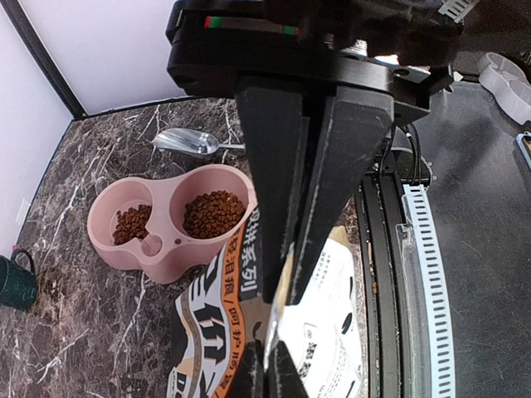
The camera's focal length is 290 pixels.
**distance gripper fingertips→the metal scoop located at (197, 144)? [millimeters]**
434

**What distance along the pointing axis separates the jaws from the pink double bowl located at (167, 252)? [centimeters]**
25.0

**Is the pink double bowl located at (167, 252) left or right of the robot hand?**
left

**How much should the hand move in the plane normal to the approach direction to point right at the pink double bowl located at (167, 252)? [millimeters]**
left: 129, then down: 130

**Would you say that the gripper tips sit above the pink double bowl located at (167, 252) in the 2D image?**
no

